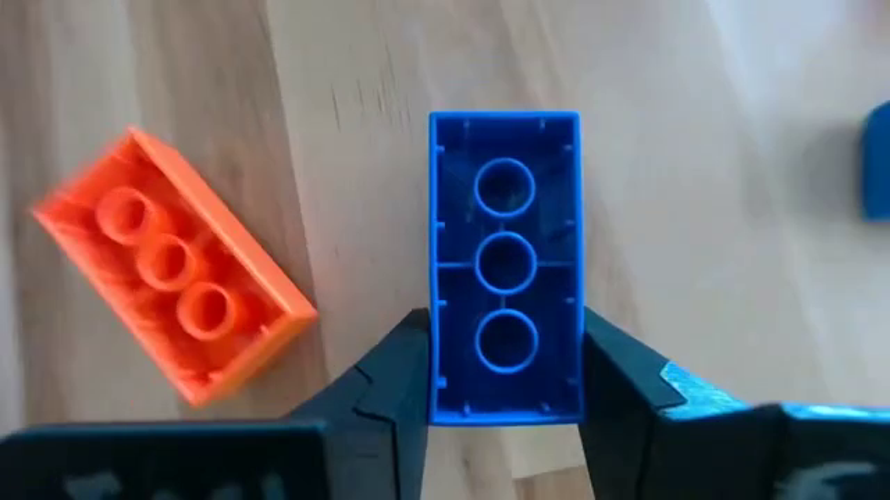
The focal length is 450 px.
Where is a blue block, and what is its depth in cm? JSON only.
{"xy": [504, 306], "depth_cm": 9.3}
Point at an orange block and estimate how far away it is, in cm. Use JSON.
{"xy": [175, 264], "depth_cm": 11.3}
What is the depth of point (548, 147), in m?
0.098
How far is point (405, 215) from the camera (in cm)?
13.3
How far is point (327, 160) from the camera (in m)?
0.136
